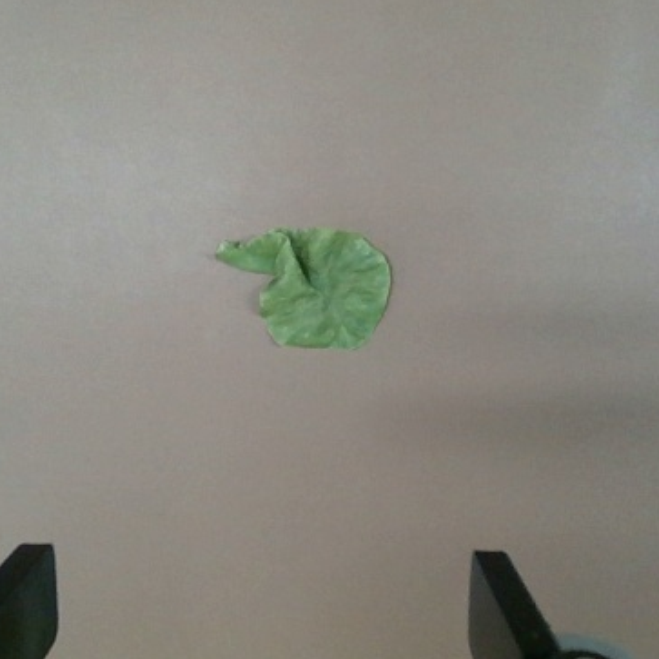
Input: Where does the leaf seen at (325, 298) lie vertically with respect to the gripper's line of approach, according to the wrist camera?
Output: 42 mm up
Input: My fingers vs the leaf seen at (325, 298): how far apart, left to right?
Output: 24 mm to the right
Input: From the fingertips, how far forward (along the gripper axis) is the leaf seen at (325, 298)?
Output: 441 mm
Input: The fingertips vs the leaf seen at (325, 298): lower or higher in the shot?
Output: lower
